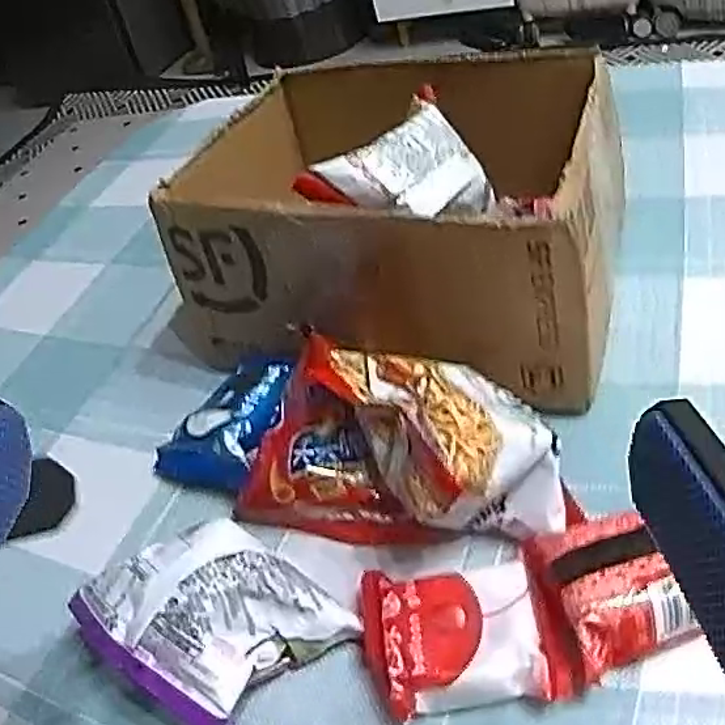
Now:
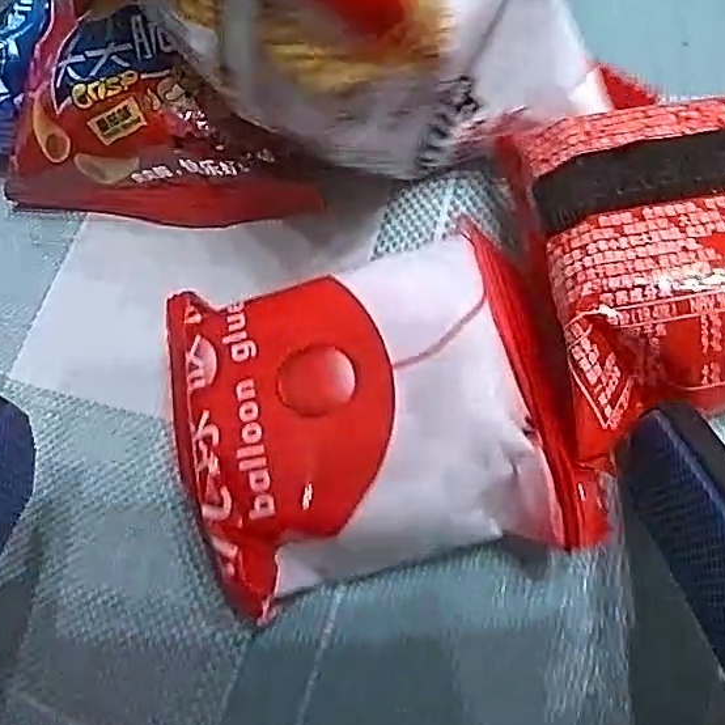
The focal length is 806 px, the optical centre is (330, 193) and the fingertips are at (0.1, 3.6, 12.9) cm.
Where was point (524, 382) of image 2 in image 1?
[541, 629]
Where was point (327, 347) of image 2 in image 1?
[453, 604]
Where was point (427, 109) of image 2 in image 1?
[477, 509]
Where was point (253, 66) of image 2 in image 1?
[403, 479]
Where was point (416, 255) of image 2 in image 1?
[494, 570]
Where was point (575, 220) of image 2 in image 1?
[573, 579]
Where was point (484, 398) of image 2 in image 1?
[522, 633]
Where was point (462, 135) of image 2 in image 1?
[493, 521]
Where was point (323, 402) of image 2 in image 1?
[450, 627]
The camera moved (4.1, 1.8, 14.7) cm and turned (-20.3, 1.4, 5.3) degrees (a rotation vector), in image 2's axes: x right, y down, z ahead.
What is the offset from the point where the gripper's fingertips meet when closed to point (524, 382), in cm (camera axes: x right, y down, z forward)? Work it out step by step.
Same point in image 1: (541, 629)
Lens distortion: too large to triangulate
Estimated depth ≈ 11.3 cm
Right of the camera ≈ 2.8 cm
Down from the camera ≈ 2.8 cm
Offset = (right, down, depth) − fingertips = (2.8, 2.8, 11.3) − (0.1, 3.6, 12.9) = (2.7, -0.8, -1.6) cm
Between the fingers? maybe
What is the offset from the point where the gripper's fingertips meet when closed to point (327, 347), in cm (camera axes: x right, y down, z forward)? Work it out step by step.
Same point in image 1: (453, 604)
Lens distortion: too large to triangulate
Estimated depth ≈ 11.9 cm
Right of the camera = (x − centre x) × depth ÷ focal length = (327 − 330) × 11.9 ÷ 806 = 0.0 cm
Down from the camera = (y − centre y) × depth ÷ focal length = (347 − 193) × 11.9 ÷ 806 = 2.3 cm
Offset = (right, down, depth) − fingertips = (0.0, 2.3, 11.9) − (0.1, 3.6, 12.9) = (-0.1, -1.3, -1.0) cm
Between the fingers? maybe
